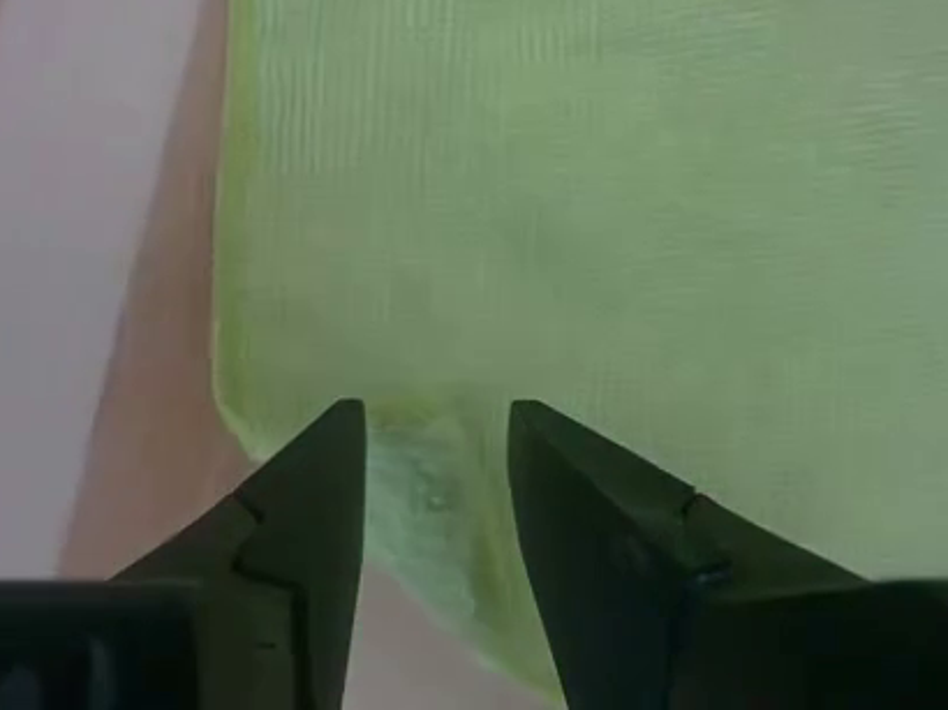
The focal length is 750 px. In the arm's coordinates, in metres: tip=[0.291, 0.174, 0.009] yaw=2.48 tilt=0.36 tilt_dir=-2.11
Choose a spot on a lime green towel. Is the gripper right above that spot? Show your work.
Lime green towel: pixel (664, 179)
Where the gripper would land: (432, 406)
Error right in the image ≈ 0.040 m
Error up in the image ≈ 0.040 m
Image right, in the arm's axes = (cos(yaw), sin(yaw)) = (cos(2.48), sin(2.48)) = (-0.789, 0.614)
Image up, in the arm's axes = (-sin(yaw), cos(yaw)) = (-0.614, -0.789)
Move = error right * image right + error up * image up = 0.040 * (-0.789, 0.614) + 0.040 * (-0.614, -0.789) = (-0.056, -0.007) m
Goal = tip + move = (0.291, 0.174) + (-0.056, -0.007) = (0.235, 0.167) m
Distance to move = sqrt((-0.056)^2 + (-0.007)^2) = 0.056 m
Lined up (within 0.02 m)? 0.056 >= 0.02, so no
